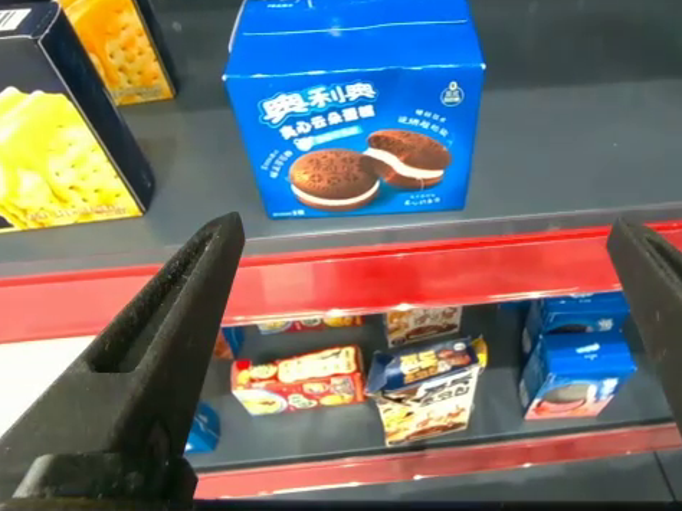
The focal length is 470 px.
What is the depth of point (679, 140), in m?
0.302
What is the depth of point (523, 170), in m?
0.288
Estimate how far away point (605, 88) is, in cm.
33.5
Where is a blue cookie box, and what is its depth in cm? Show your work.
Position in the image: (357, 64)
Endpoints: (233, 107), (480, 100)
Span in pixels = sqrt((480 - 233)^2 + (107 - 100)^2) = 247 px
Real span: about 11.3 cm
Depth = focal length * real span / span in pixels = 470 * 11.3 / 247 = 21.5 cm
